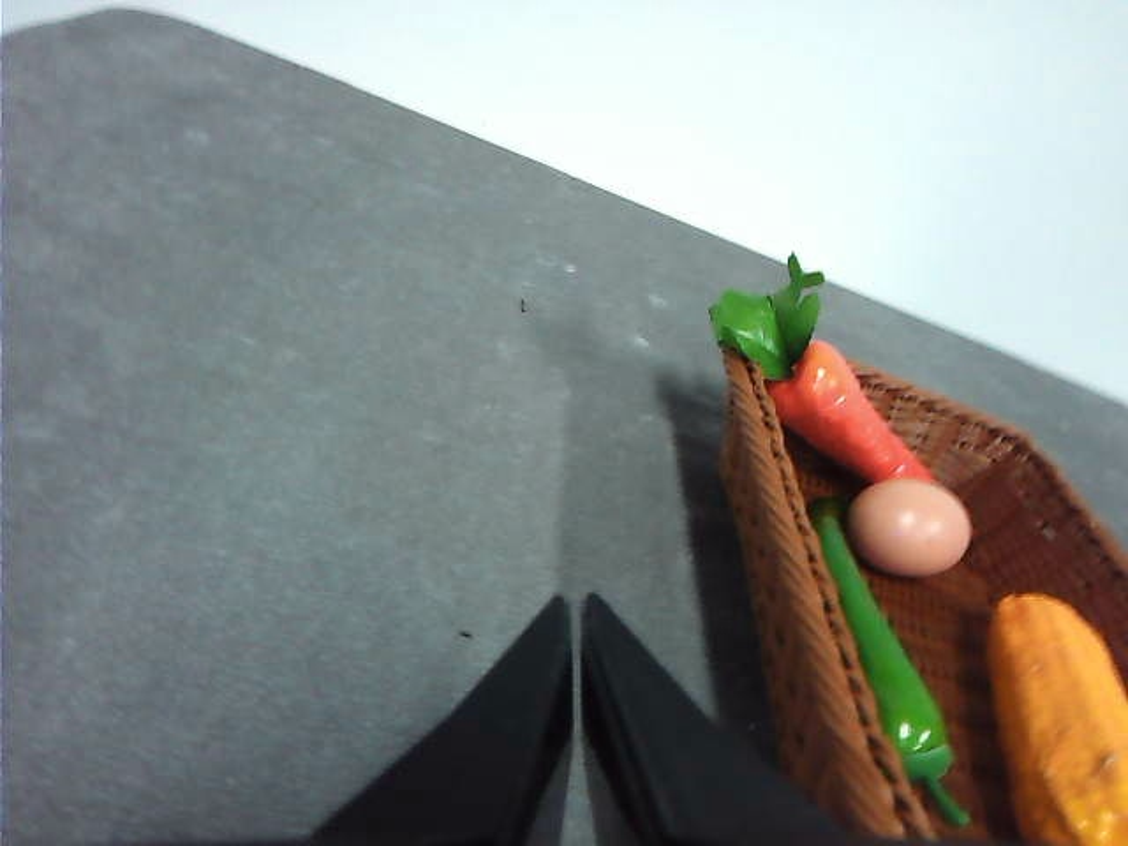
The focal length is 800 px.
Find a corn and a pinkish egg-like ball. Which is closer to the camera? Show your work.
Corn: at (1061, 711), depth ≈ 27.9 cm
Pinkish egg-like ball: at (912, 526), depth ≈ 35.7 cm
Depths: 27.9 < 35.7
Answer: corn
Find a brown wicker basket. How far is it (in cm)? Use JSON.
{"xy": [788, 584], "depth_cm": 26.5}
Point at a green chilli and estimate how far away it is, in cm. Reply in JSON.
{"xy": [880, 644], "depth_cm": 28.3}
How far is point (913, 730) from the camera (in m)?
0.26
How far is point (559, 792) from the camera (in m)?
0.11
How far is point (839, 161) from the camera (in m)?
0.74
